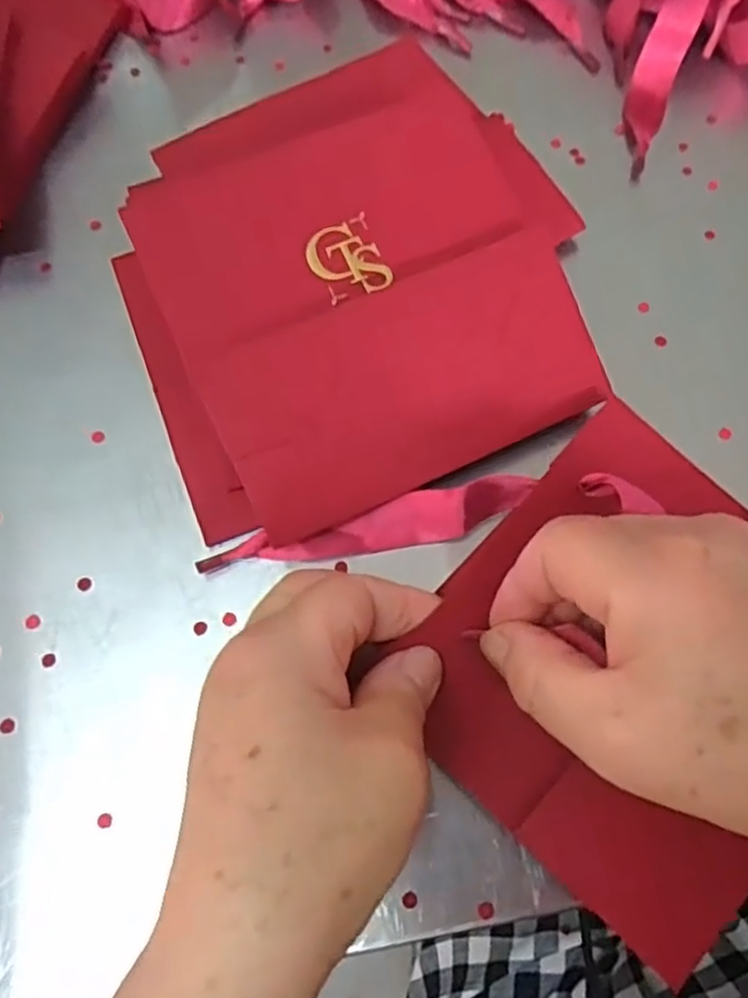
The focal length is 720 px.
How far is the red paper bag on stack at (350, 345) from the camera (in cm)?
26.9
